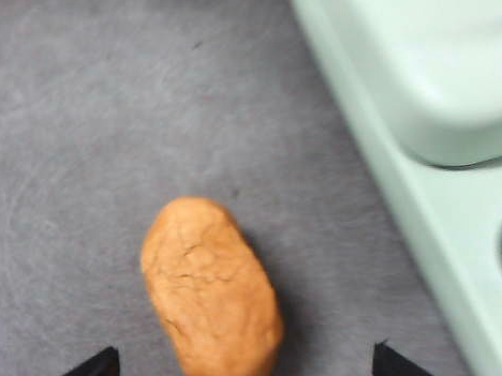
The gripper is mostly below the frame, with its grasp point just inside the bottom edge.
(1) how far ahead along the gripper direction is the potato
In centimetres, please.
Solution: Around 7.2 cm to go.
(2) lateral delta fingertips to the potato
In centimetres, please.
Solution: Estimate: 1.5 cm to the left.
